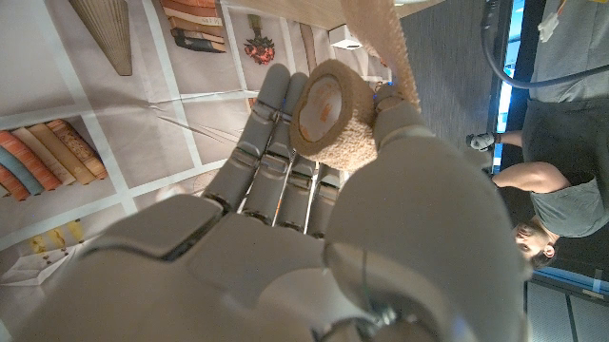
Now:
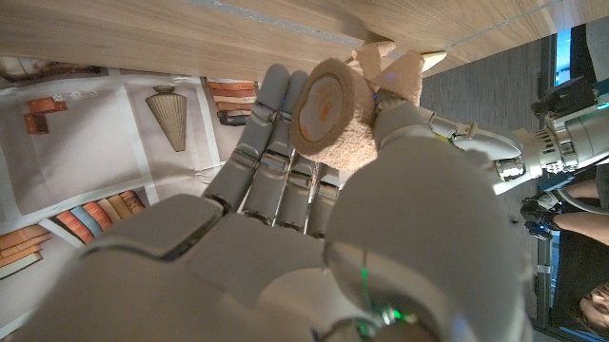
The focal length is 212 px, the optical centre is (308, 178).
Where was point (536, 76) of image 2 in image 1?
[493, 36]
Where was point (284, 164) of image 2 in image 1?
moved
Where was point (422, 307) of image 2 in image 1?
on the gripper
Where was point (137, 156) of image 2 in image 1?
[64, 75]
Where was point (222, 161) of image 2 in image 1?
[182, 94]
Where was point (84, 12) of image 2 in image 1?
out of view
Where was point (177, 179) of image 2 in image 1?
[126, 110]
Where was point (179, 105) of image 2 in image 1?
[117, 12]
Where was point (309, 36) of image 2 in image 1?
out of view
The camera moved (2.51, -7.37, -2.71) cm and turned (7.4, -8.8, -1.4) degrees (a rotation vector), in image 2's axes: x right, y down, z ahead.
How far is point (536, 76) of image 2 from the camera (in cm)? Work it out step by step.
In image 1: (493, 36)
Lens distortion: small, but non-square pixels can throw off triangulation
Depth by eye ~ 130.1 cm
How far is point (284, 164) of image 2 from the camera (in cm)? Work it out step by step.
In image 1: it moved, so can't triangulate
Depth by eye ~ 11.3 cm
